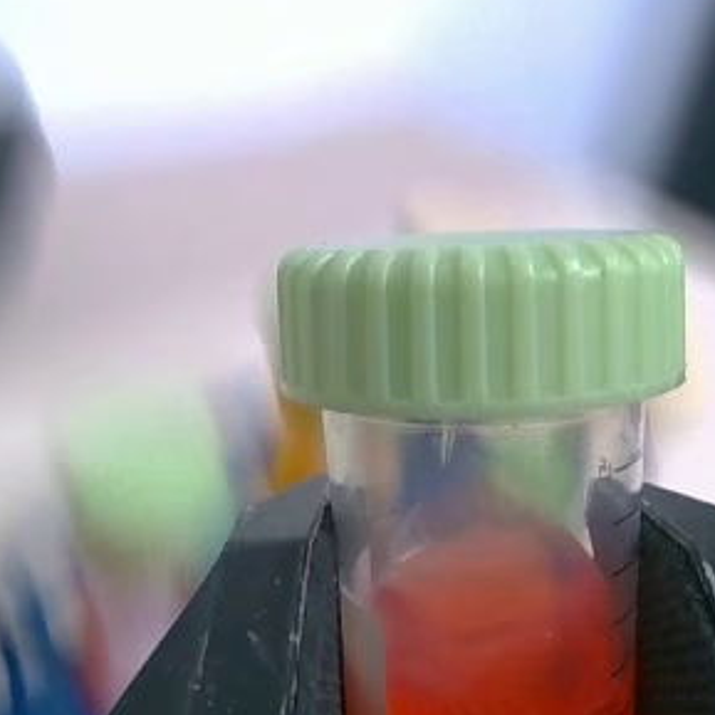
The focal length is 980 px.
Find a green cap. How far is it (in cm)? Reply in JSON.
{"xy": [481, 325], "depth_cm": 7.1}
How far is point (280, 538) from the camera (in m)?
0.08
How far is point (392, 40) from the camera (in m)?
0.76
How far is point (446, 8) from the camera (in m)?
0.78
